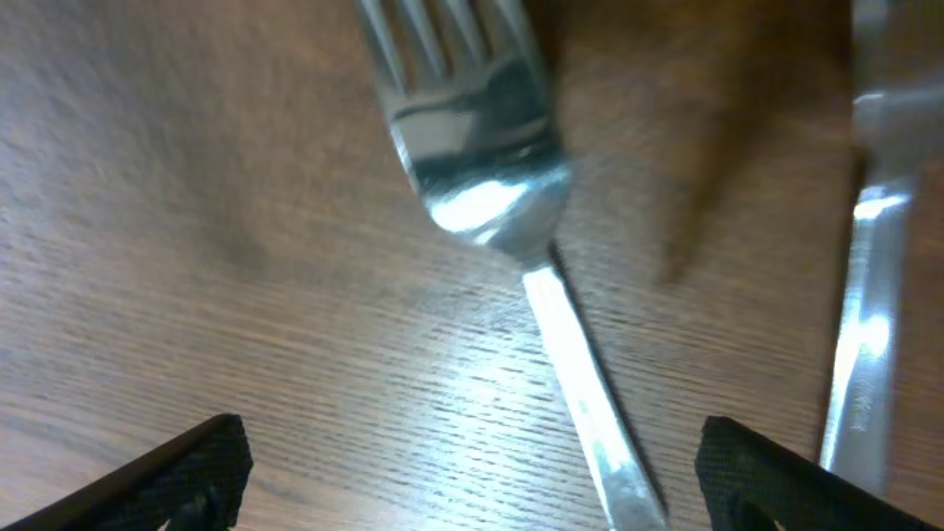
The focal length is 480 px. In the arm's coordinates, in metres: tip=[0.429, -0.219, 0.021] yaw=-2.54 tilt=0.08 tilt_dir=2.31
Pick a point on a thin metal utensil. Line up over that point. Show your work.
Thin metal utensil: at (896, 24)
Going straight down, the gripper lands at: (466, 346)
Gap right in the picture: about 0.074 m
Gap up in the picture: about 0.073 m
Picture right, in the arm's axes = (cos(yaw), sin(yaw)) = (cos(-2.54), sin(-2.54)) = (-0.824, -0.566)
Picture up, in the arm's axes = (-sin(yaw), cos(yaw)) = (0.566, -0.824)
Move = gap right * picture right + gap up * picture up = 0.074 * (-0.824, -0.566) + 0.073 * (0.566, -0.824) = (-0.020, -0.102) m
New position = tip + move = (0.429, -0.219) + (-0.020, -0.102) = (0.409, -0.321) m
Distance to move = sqrt((-0.020)^2 + (-0.102)^2) = 0.104 m
Lined up before the move (within 0.02 m)? 0.104 >= 0.02, so no
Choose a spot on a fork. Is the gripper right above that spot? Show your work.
Fork: at (466, 103)
Going straight down, the gripper lands at: (466, 346)
Gap right in the picture: about -0.001 m
Gap up in the picture: about 0.059 m
Picture right, in the arm's axes = (cos(yaw), sin(yaw)) = (cos(-2.54), sin(-2.54)) = (-0.824, -0.566)
Picture up, in the arm's axes = (-sin(yaw), cos(yaw)) = (0.566, -0.824)
Move = gap right * picture right + gap up * picture up = -0.001 * (-0.824, -0.566) + 0.059 * (0.566, -0.824) = (0.034, -0.048) m
New position = tip + move = (0.429, -0.219) + (0.034, -0.048) = (0.463, -0.267) m
Distance to move = sqrt(0.034^2 + (-0.048)^2) = 0.059 m
Lined up (within 0.02 m)? 0.059 >= 0.02, so no
